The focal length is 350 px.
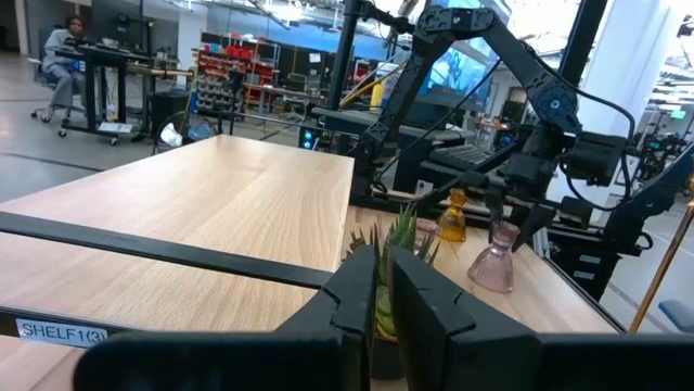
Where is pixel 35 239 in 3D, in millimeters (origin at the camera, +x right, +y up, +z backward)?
(-153, -20, -169)

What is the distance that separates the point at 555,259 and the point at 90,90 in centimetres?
353.5

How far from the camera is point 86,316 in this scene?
132mm

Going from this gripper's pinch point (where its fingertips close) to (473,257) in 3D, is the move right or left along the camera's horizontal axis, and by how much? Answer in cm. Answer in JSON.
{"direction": "right", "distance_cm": 17.5}

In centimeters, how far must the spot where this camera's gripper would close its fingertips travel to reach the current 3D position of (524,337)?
7.1

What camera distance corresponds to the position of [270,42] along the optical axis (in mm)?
3441

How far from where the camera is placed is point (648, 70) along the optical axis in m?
2.16

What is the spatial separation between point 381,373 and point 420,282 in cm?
23.8

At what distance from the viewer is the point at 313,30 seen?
3.44 m

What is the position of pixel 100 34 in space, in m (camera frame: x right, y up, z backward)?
(-2.181, 1.435, -3.030)

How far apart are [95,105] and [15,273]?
3.66 m

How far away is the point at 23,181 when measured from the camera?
1.94 meters

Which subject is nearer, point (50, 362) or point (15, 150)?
point (50, 362)

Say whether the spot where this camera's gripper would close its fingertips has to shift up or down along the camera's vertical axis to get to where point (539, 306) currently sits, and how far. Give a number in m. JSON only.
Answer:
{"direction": "down", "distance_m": 0.113}

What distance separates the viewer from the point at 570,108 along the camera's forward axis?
1.587ft

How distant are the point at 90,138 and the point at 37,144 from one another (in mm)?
352

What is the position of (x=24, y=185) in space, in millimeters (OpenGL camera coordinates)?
(-1789, 74, -1907)

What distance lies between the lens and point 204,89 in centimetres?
314.6

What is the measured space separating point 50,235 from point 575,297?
1.801ft

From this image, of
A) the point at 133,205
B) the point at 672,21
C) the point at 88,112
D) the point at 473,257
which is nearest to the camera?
the point at 133,205

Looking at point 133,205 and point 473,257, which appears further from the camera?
point 473,257

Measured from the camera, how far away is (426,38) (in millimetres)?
607

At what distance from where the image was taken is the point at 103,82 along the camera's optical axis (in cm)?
302.5

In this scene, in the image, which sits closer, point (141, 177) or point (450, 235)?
point (141, 177)

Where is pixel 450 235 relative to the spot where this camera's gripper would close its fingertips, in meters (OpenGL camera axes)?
(0.160, -0.042, -0.484)

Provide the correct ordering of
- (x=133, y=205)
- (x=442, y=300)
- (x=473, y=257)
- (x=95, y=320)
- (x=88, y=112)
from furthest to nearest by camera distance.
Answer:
(x=88, y=112), (x=473, y=257), (x=133, y=205), (x=95, y=320), (x=442, y=300)

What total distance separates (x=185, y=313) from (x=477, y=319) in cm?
12.5
